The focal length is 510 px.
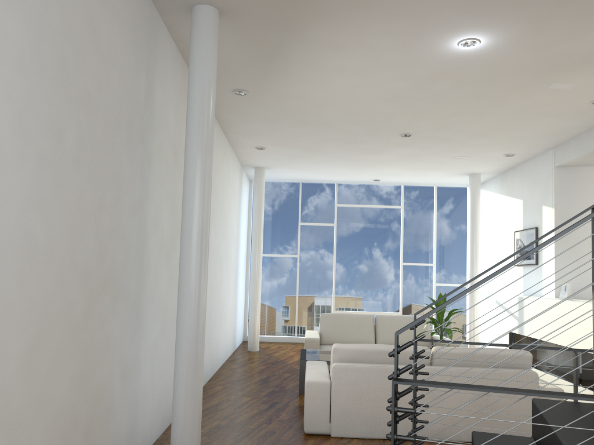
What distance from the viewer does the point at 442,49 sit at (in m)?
3.15

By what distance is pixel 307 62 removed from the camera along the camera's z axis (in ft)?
11.2

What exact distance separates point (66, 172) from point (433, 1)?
1.96 m

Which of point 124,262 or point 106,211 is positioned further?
point 124,262

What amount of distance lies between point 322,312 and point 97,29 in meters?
6.12

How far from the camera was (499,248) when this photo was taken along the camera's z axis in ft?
22.1

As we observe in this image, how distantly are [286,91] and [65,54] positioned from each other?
238 cm

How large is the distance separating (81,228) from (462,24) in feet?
7.40

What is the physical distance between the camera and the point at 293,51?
3.24 meters

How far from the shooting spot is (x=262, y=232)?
6.76 m

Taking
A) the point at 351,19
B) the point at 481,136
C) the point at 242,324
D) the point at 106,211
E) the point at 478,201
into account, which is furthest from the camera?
the point at 242,324

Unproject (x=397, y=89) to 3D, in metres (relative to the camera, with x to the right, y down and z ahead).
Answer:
(0.75, -1.10, 3.84)

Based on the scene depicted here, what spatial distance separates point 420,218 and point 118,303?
6114mm

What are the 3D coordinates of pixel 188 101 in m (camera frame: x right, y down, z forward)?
(-0.57, -0.70, 2.70)

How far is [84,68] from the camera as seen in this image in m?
1.90

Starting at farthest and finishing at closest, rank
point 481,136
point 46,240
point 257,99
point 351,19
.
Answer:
point 481,136 → point 257,99 → point 351,19 → point 46,240

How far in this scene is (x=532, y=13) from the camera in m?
2.70

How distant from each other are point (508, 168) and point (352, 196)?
7.52ft

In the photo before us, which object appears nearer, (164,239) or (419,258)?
(164,239)

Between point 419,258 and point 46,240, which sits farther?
point 419,258

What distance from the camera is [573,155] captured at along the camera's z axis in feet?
16.3

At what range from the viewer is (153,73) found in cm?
275

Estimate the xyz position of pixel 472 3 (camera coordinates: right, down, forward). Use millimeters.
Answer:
(894, -1185, 2621)
